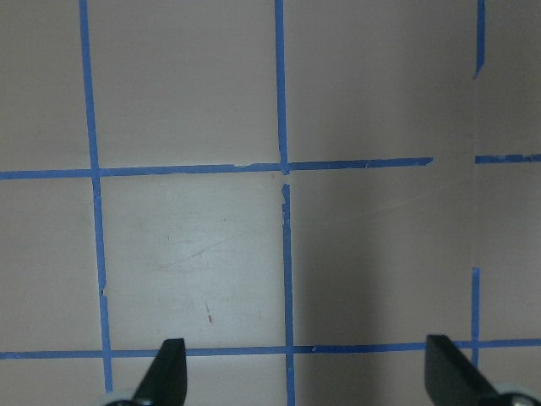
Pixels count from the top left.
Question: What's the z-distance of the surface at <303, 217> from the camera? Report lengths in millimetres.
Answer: 497 mm

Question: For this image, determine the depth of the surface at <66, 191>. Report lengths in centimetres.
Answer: 49.8 cm

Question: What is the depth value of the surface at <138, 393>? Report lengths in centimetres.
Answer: 11.1 cm

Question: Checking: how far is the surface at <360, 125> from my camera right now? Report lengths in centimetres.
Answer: 48.6 cm

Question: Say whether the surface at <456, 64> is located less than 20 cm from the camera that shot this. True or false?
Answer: false

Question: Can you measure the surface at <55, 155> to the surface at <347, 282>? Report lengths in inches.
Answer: 16.0 in

